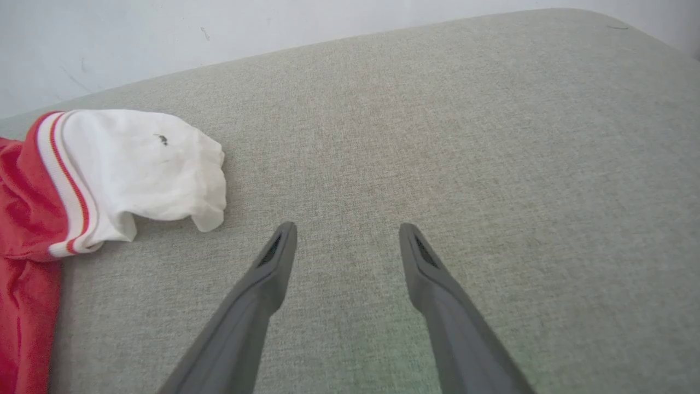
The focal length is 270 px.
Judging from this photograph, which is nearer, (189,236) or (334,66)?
(189,236)

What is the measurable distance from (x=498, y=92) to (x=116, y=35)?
22.08 inches

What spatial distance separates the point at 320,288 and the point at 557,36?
0.329m

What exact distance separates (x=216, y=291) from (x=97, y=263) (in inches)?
3.13

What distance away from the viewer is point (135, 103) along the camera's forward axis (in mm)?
274

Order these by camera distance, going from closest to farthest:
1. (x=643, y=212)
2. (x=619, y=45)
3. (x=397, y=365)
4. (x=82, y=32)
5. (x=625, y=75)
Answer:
(x=397, y=365), (x=643, y=212), (x=625, y=75), (x=619, y=45), (x=82, y=32)

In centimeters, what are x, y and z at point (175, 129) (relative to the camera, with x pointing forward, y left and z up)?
(15.5, 9.9, 3.9)

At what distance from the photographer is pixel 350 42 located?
30.2 centimetres

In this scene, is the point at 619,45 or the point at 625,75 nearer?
the point at 625,75

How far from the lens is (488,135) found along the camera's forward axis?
0.566 ft

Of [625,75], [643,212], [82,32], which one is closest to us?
[643,212]

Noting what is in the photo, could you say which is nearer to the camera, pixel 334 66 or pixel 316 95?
pixel 316 95

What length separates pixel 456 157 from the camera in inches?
6.43

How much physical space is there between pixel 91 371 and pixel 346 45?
1.076 ft

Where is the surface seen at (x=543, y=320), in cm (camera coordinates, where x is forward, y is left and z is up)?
(10.8, -8.2, -5.1)

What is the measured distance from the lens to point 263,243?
144mm

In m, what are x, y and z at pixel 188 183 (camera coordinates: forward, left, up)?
(0.141, 0.082, 0.007)

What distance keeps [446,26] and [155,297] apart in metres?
0.367

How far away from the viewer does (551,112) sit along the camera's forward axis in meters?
0.181

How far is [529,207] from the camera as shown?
13.8cm

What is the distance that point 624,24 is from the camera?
0.276m

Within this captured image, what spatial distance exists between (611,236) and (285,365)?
16.3cm

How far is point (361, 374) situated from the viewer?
0.107m
